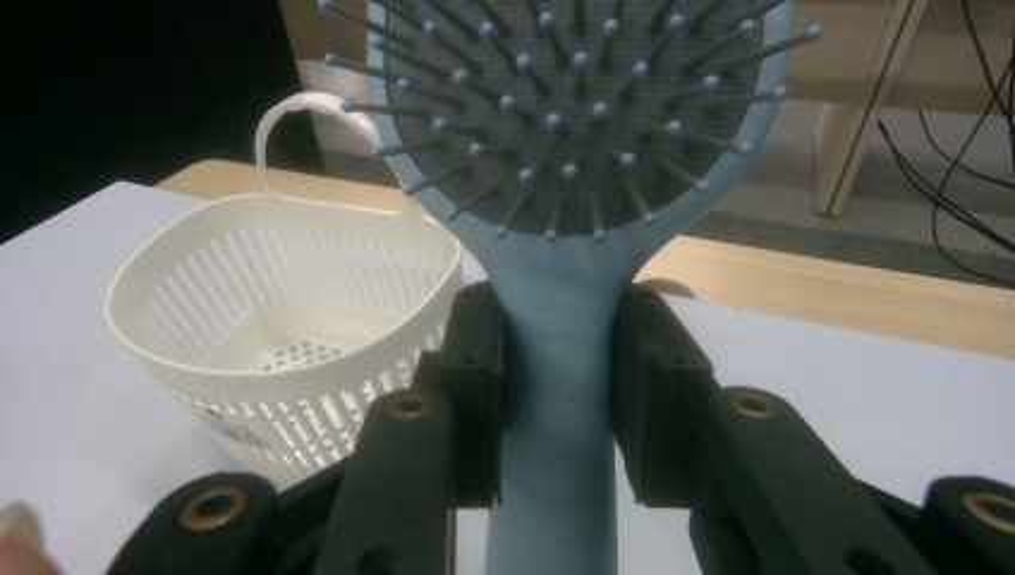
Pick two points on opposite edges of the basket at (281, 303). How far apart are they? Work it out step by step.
Actual span ≈ 12.1 cm
Opposite edges: (190, 409), (375, 211)
Apparent span = √((375 - 190)² + (409 - 211)²) = 271 px
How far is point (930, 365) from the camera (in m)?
0.29
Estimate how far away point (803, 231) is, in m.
1.47
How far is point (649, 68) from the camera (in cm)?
7.6
